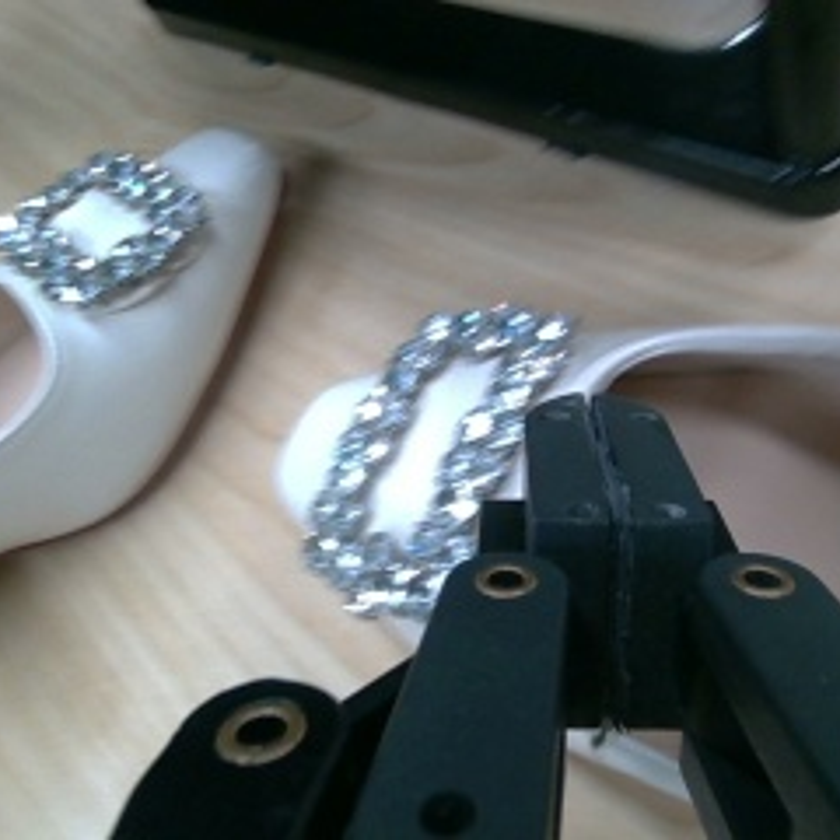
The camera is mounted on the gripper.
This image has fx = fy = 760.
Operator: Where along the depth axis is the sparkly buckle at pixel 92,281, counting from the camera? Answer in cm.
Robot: 16.9 cm.
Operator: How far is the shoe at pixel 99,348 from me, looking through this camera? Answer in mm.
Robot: 169 mm.
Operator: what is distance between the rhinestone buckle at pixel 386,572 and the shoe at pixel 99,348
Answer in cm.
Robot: 8.3 cm.
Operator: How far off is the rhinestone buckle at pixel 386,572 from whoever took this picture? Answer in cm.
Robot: 15.5 cm.
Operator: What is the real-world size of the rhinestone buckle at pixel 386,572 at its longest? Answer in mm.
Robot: 73 mm.
